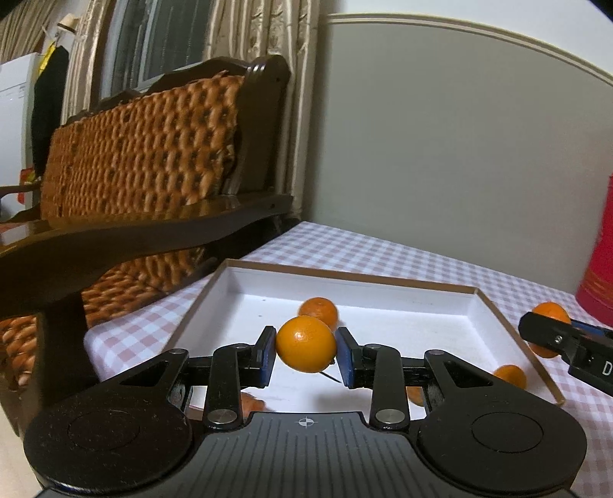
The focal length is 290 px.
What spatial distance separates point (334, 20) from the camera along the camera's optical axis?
20.61 inches

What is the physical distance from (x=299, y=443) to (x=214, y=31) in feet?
2.94

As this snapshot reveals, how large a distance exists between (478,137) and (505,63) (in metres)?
0.20

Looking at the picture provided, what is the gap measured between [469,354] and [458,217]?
1.278 feet

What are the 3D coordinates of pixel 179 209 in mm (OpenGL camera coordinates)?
(-204, 87, -426)

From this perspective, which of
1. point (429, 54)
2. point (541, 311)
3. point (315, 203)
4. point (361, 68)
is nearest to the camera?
point (541, 311)

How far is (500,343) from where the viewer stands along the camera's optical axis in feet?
0.85

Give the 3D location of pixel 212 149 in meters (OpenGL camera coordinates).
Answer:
(-0.197, 0.239, -0.547)

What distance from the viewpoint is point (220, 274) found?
12.32 inches

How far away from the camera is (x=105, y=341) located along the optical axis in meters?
0.23

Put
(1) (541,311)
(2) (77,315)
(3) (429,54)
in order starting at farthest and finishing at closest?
(3) (429,54) > (2) (77,315) > (1) (541,311)

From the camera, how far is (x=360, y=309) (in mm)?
343

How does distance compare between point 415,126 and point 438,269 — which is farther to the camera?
point 415,126

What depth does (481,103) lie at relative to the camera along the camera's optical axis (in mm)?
457

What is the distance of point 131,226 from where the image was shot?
29.4 centimetres

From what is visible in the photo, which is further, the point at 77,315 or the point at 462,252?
the point at 462,252

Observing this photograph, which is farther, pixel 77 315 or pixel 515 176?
pixel 515 176

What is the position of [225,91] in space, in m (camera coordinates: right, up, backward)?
(-0.176, 0.377, -0.531)

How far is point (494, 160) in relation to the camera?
48.7cm

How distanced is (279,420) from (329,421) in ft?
0.04

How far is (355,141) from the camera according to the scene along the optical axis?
0.62 m

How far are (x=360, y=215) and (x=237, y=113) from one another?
369mm

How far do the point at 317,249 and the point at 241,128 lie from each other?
0.983 ft
